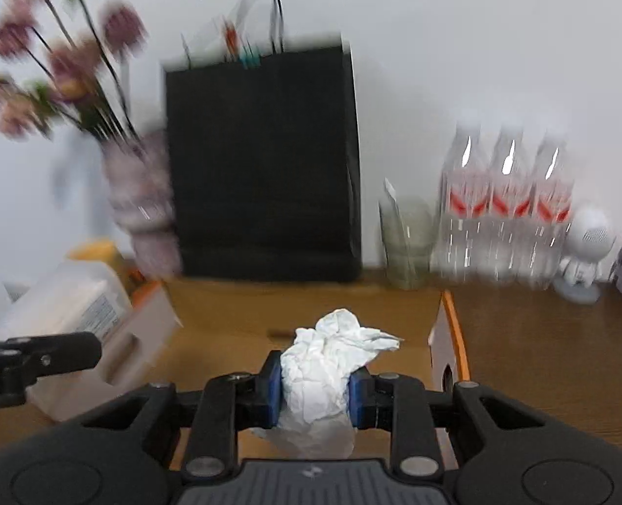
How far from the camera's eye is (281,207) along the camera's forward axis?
17.99 inches

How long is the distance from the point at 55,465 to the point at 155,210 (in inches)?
20.51

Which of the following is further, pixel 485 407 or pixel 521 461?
pixel 485 407

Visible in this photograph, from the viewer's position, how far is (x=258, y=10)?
0.459 metres

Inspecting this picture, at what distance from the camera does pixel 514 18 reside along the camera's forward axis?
1.215 feet

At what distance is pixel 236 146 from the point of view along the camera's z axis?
44.4 cm

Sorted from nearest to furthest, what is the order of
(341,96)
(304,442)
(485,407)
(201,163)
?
(485,407) < (304,442) < (341,96) < (201,163)

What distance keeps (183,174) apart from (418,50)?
0.367 metres

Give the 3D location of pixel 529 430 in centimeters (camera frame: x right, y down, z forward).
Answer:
(4.5, 3.6, 5.8)

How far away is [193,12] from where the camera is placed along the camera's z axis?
0.478 metres

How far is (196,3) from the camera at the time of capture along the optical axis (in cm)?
47.0

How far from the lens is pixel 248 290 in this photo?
396 mm

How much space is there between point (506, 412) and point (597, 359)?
15.31 inches

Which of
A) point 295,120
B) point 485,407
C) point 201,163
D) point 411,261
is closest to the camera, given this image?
point 485,407

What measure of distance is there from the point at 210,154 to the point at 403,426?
1.468ft

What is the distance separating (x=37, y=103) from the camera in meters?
0.402

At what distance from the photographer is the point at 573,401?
271 millimetres

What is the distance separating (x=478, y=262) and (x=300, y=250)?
0.851 ft

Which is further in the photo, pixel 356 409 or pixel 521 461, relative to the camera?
pixel 356 409

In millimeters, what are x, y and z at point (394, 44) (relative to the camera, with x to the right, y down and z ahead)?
(114, -291, 438)

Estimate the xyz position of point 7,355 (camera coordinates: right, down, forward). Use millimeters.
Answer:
(-99, 32, 83)

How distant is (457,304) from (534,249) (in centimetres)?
15.0

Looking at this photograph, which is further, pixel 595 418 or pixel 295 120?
pixel 295 120
